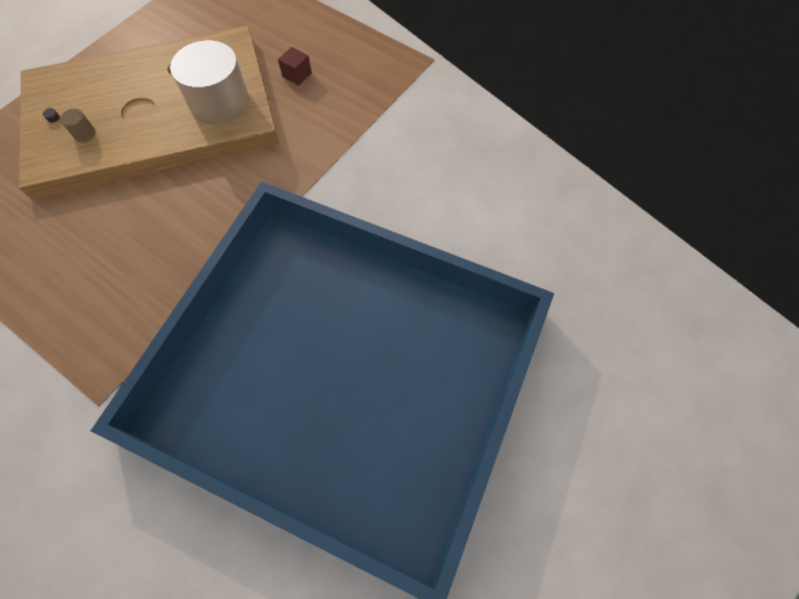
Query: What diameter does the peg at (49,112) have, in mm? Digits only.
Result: 11
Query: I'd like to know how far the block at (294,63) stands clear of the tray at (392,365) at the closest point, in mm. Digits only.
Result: 135
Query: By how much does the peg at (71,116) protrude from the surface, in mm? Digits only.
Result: 19
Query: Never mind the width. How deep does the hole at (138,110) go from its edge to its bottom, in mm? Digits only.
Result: 3
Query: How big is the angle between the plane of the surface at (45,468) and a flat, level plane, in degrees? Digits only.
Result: 0
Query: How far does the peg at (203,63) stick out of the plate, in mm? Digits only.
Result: 41
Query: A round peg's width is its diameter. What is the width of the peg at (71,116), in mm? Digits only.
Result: 18
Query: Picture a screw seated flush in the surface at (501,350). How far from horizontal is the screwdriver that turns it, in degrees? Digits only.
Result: 90
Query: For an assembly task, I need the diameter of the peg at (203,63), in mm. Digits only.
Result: 52
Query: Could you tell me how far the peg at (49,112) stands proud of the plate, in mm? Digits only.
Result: 6
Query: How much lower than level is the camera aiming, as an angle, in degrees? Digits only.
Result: 66
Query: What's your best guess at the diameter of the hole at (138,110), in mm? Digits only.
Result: 30
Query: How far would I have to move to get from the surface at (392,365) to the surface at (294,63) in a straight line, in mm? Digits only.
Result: 295
